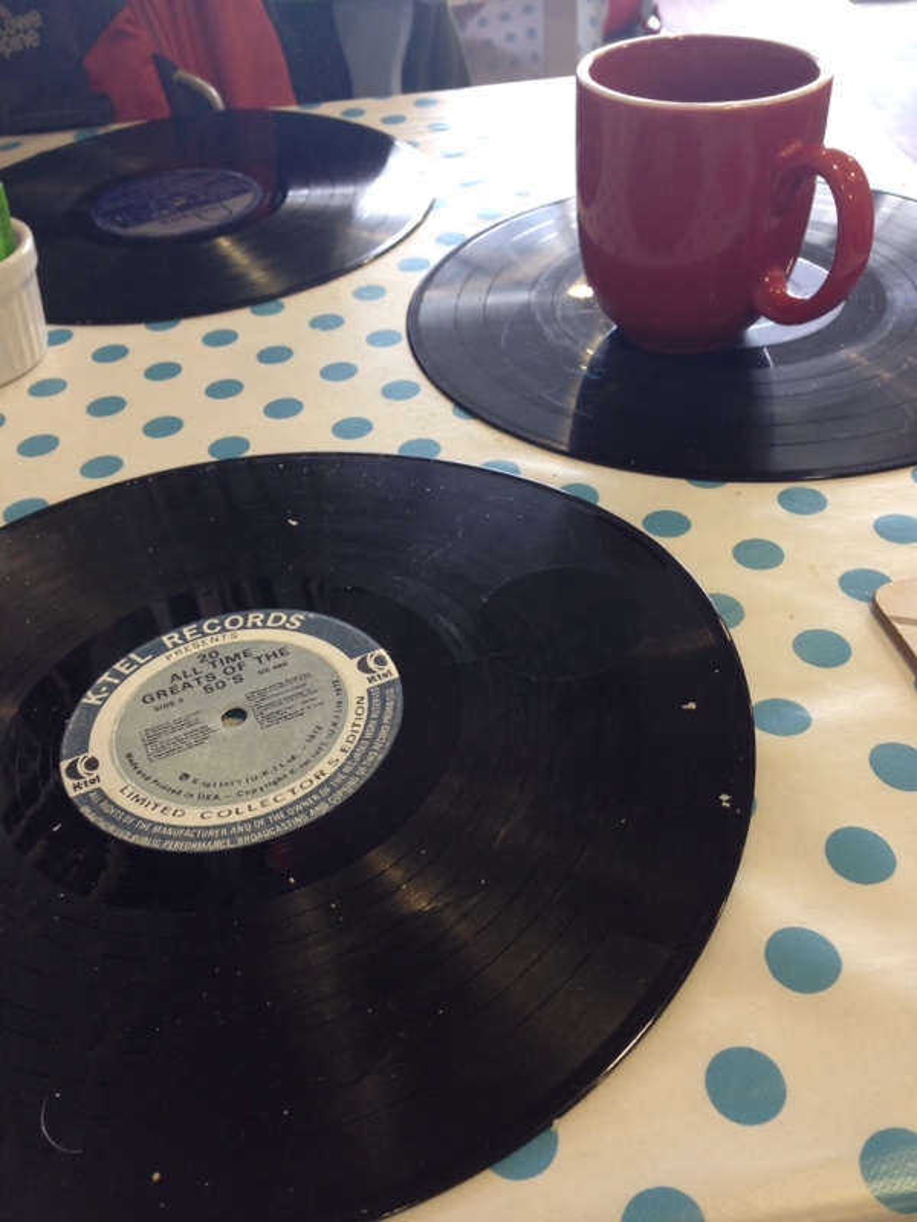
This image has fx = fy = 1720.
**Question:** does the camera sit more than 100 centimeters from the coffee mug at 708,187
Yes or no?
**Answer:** no

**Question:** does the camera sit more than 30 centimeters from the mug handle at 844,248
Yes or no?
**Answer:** yes

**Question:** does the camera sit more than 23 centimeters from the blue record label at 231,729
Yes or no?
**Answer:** yes

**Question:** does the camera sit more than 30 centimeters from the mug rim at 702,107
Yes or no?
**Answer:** yes

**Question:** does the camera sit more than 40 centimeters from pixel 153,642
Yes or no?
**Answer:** yes

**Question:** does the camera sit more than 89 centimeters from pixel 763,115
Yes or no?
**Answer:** no

